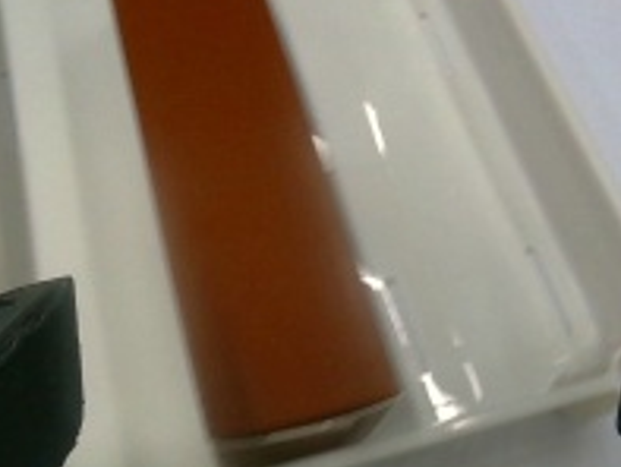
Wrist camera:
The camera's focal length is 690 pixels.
Q: In this image, which is closer: point (398,36) or the box near (253,209)?
A: The box near (253,209)
Q: quick q: point (389,380) farther from cam than point (70,140)? Return a boolean.
A: False
Q: Who's farther from the camera here, point (439,228) or point (326,241)?
A: Point (439,228)
Q: camera to point (379,209) distance pls
A: About 25.5 centimeters
Q: How far does the camera sit from point (1,99)?
A: About 25.3 centimeters
